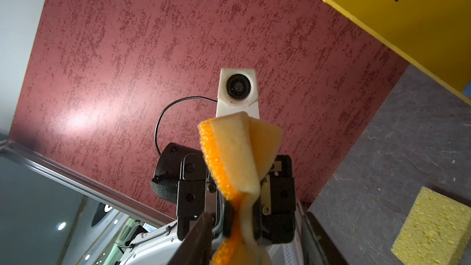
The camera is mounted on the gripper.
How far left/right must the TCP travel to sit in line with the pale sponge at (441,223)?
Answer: 285 mm right.
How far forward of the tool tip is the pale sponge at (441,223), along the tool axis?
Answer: 129 mm.
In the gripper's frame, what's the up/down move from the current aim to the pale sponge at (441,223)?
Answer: 189 mm down.
